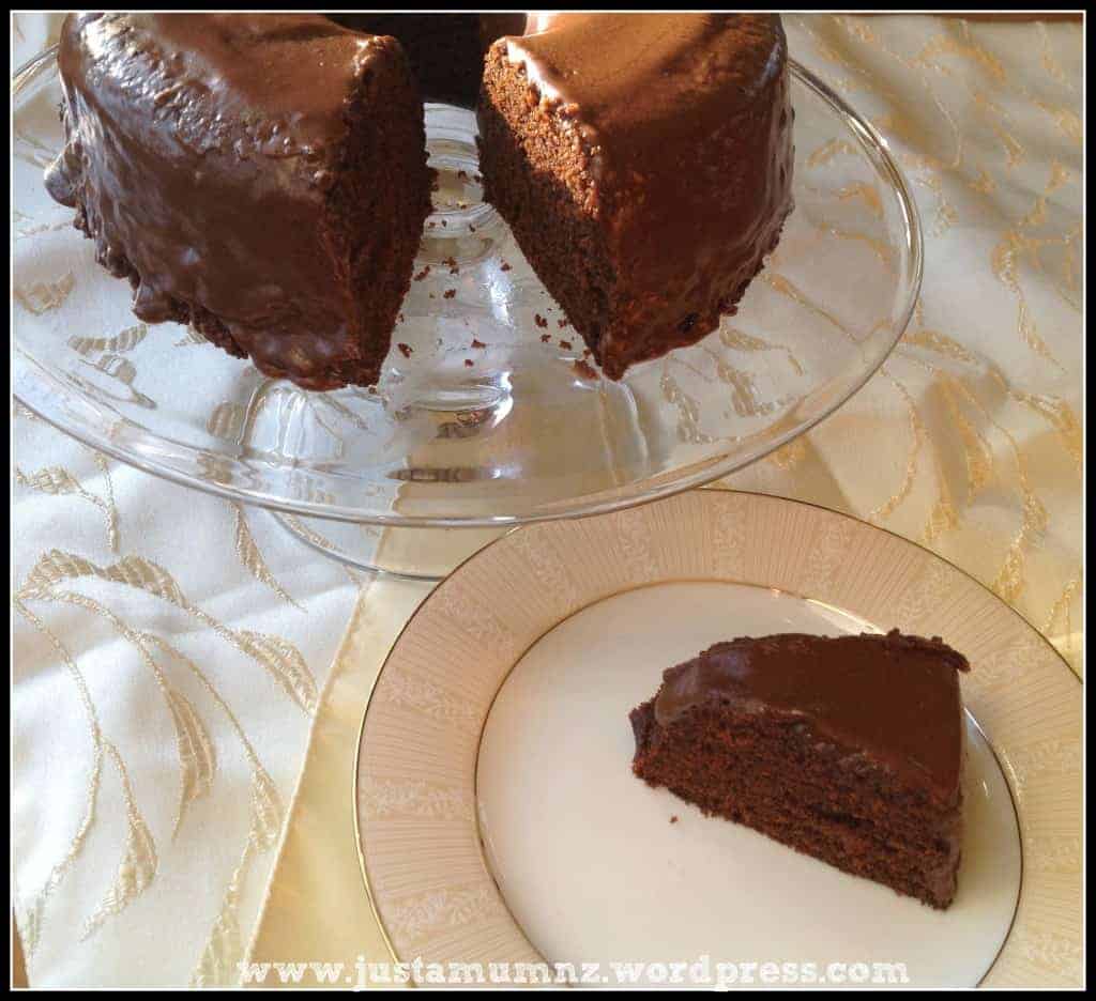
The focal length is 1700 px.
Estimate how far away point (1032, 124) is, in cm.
73.0
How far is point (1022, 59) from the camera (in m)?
0.757
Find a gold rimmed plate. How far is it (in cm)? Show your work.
Location: (645, 863)
Opposite edges: (361, 742), (1079, 791)
Apparent size = √((1079 - 361)² + (791 - 742)²) = 720 px
Actual size ≈ 21.7 cm
Distance from the camera = focal length × actual size / apparent size = 1700 × 21.7 / 720 = 51.2 cm
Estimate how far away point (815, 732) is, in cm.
49.9
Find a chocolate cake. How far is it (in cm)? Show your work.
Location: (343, 172)
Opposite edges: (46, 172), (786, 167)
Apparent size = √((786 - 46)² + (172 - 167)²) = 740 px
Actual size ≈ 22.6 cm
Distance from the camera = focal length × actual size / apparent size = 1700 × 22.6 / 740 = 51.9 cm
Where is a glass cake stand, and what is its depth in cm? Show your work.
Location: (472, 359)
Opposite edges: (18, 393), (907, 320)
Apparent size = √((907 - 18)² + (393 - 320)²) = 892 px
Actual size ≈ 29.8 cm
Distance from the camera = focal length × actual size / apparent size = 1700 × 29.8 / 892 = 56.8 cm
